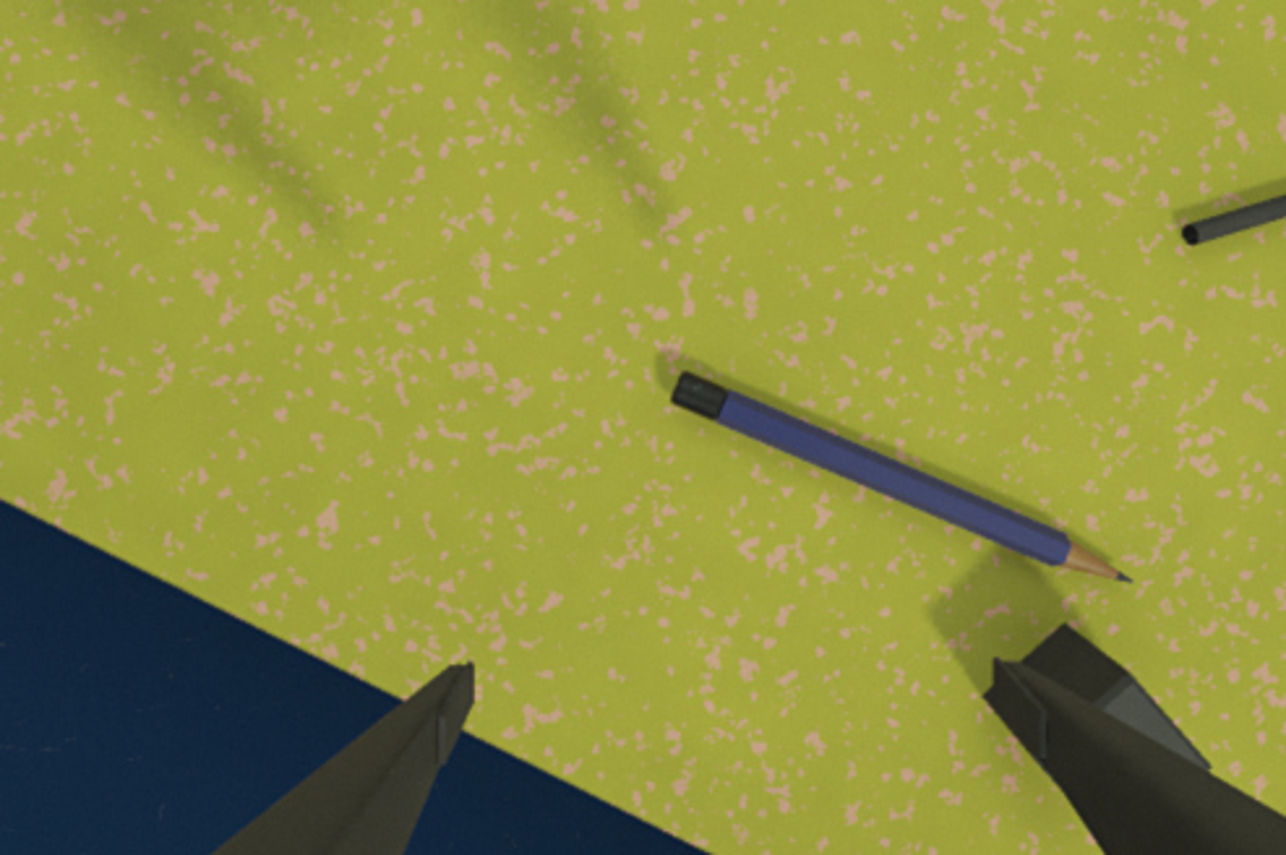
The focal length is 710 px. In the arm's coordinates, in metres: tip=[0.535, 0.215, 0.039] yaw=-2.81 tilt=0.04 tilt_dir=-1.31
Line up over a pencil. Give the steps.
Pencil: pixel (885, 475)
Spot straight below the gripper: (706, 518)
Gap right in the picture ≈ 0.049 m
Gap up in the picture ≈ 0.015 m
Picture right, in the arm's axes = (cos(yaw), sin(yaw)) = (cos(-2.81), sin(-2.81)) = (-0.946, -0.326)
Picture up, in the arm's axes = (-sin(yaw), cos(yaw)) = (0.326, -0.946)
Move = gap right · picture right + gap up · picture up = 0.049 · (-0.946, -0.326) + 0.015 · (0.326, -0.946) = (-0.041, -0.030) m
Goal = tip + move = (0.535, 0.215) + (-0.041, -0.030) = (0.494, 0.185) m
Distance to move = √((-0.041)² + (-0.030)²) = 0.051 m
Already lined up (within 0.02 m)? 0.051 ≥ 0.02, so no
